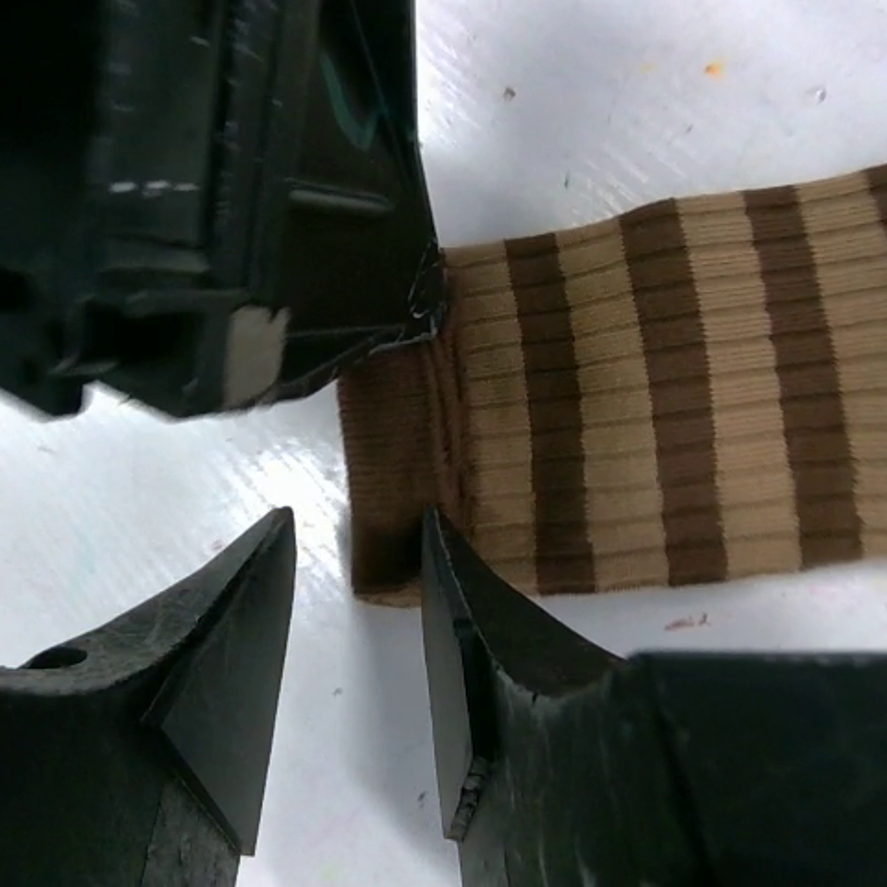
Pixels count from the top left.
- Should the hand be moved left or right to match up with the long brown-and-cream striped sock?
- Right, that's it.
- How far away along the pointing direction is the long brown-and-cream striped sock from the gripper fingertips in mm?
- 23 millimeters in the pointing direction.
